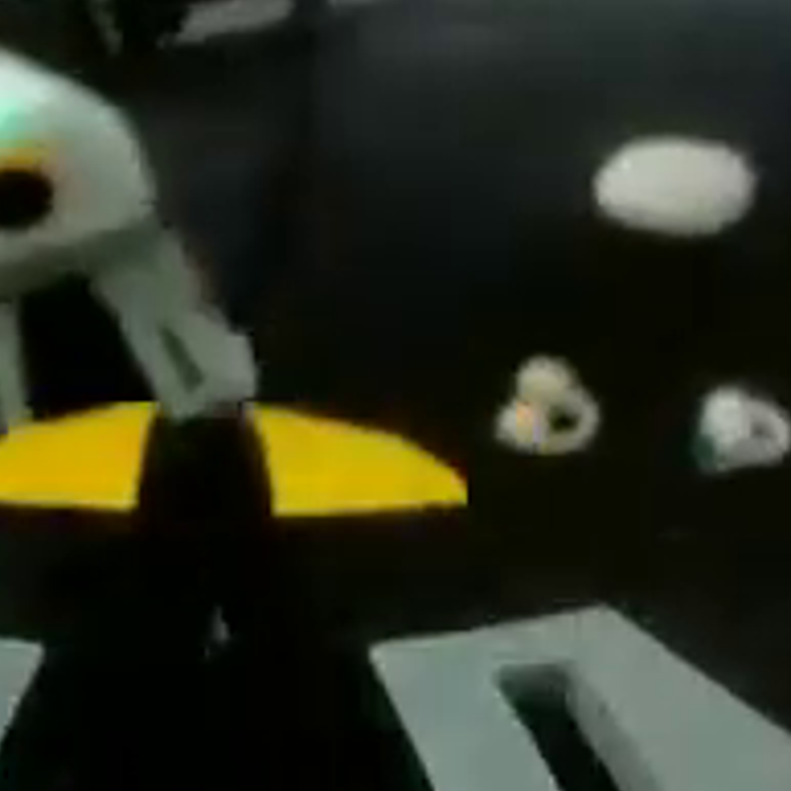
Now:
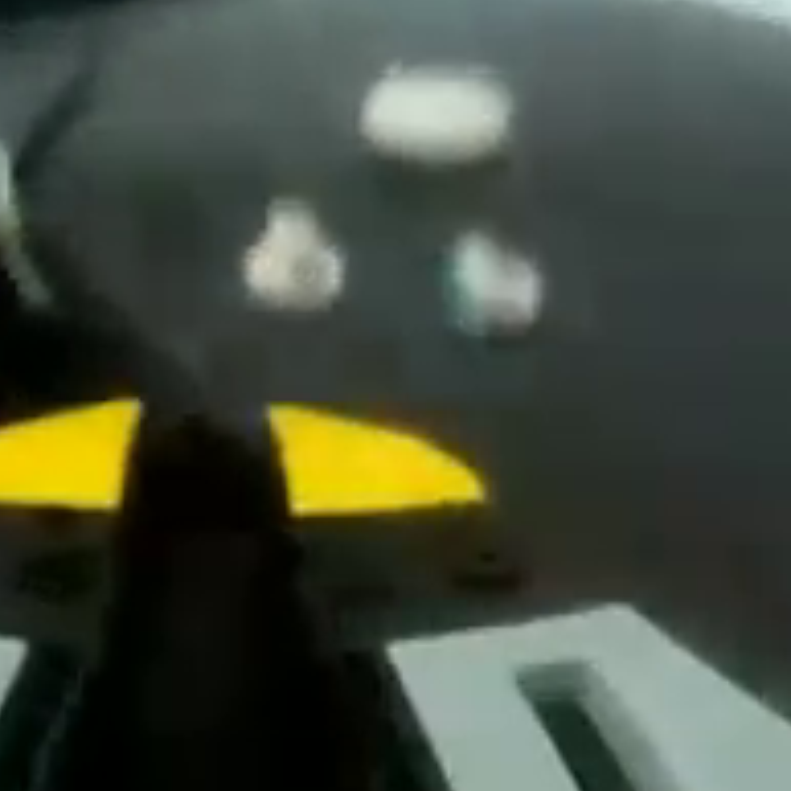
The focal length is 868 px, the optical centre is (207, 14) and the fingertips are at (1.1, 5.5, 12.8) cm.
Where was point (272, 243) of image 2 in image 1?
[525, 394]
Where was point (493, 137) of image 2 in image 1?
[736, 210]
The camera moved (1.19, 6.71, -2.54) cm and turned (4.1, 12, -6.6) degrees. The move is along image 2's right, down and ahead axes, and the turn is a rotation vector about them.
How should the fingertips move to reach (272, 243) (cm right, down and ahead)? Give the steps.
In image 1: (525, 394)
Lens distortion: too large to triangulate
Depth ≈ 25.5 cm
Right of the camera ≈ 2.0 cm
Down from the camera ≈ 6.9 cm
From the fingertips = (right, down, depth) - fingertips = (2.0, 6.9, 25.5) - (1.1, 5.5, 12.8) = (0.9, 1.4, 12.7) cm
If I closed now, would that point be between the fingertips? no
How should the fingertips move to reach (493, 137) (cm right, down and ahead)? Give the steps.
In image 1: (736, 210)
Lens distortion: too large to triangulate
Depth ≈ 33.4 cm
Right of the camera ≈ 11.6 cm
Down from the camera ≈ 5.0 cm
From the fingertips = (right, down, depth) - fingertips = (11.6, 5.0, 33.4) - (1.1, 5.5, 12.8) = (10.5, -0.5, 20.6) cm
If I closed now, would that point be between the fingertips? no
